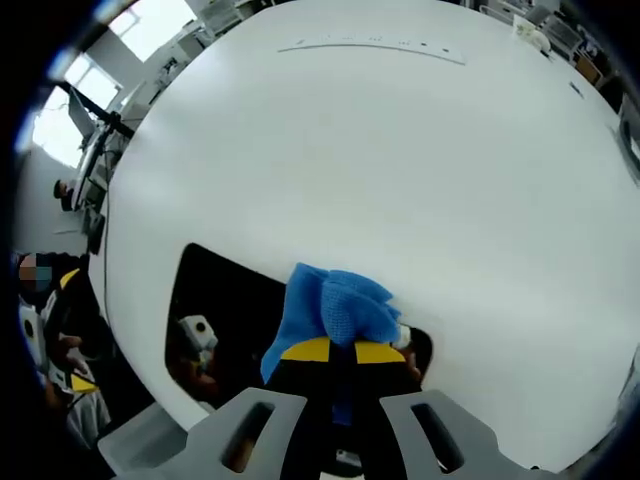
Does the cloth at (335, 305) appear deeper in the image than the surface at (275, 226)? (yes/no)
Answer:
no
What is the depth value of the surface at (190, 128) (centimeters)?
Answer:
roughly 23.0 centimeters
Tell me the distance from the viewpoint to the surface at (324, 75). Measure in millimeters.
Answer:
roughly 196 millimeters
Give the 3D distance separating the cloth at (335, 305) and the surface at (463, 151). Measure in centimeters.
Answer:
roughly 16.3 centimeters
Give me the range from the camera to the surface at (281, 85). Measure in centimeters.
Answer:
roughly 20.6 centimeters
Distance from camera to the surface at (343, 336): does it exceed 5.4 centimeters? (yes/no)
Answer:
yes
